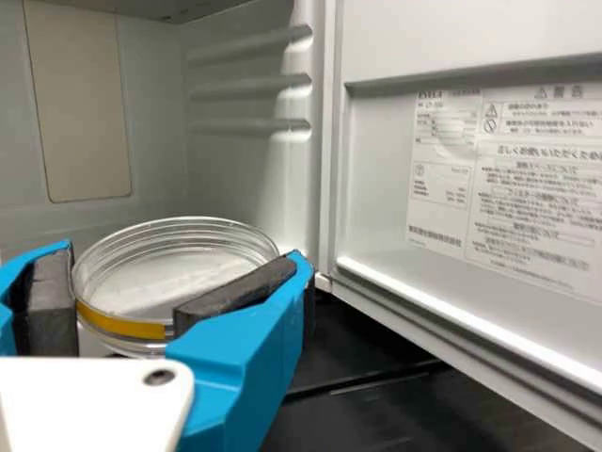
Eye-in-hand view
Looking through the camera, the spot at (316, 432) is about 30.5 cm away.
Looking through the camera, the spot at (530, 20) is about 22.9 cm away.
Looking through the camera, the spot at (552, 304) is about 23.9 cm away.
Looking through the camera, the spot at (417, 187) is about 32.0 cm away.
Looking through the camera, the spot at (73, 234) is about 55.9 cm away.
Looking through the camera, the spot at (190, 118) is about 61.9 cm away.
